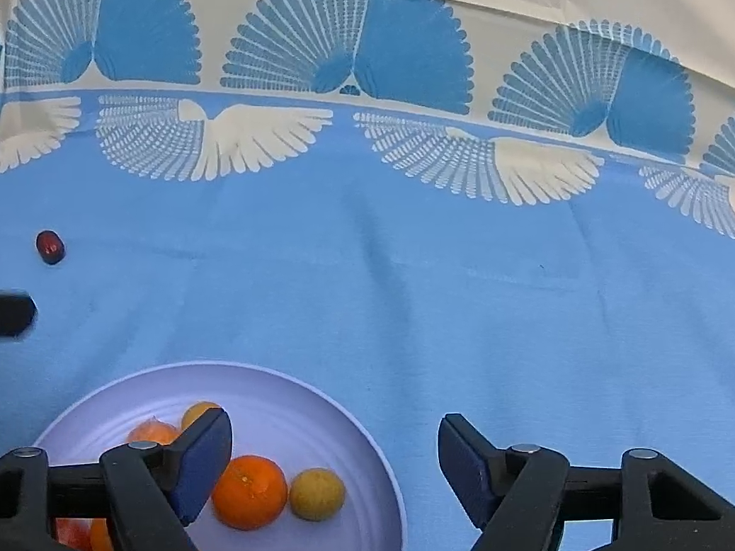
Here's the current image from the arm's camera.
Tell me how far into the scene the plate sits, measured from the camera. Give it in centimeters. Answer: 28.4 cm.
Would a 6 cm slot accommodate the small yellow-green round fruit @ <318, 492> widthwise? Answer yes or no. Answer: Yes.
